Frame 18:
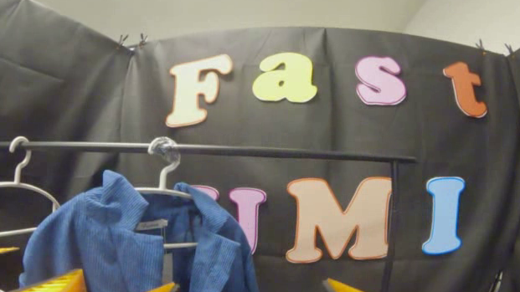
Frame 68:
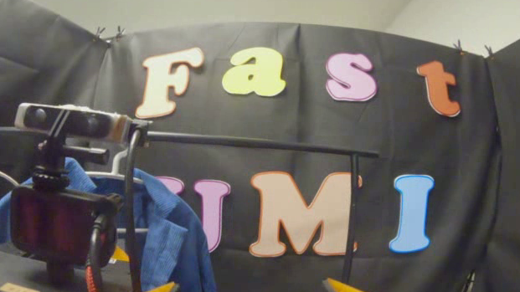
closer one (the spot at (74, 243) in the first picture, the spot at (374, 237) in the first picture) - the spot at (74, 243) in the first picture
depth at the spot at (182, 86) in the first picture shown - 108.1 cm
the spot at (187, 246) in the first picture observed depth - 36.3 cm
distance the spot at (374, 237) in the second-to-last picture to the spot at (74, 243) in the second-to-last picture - 80.3 cm
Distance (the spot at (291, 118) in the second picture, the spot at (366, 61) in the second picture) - 42.8 cm
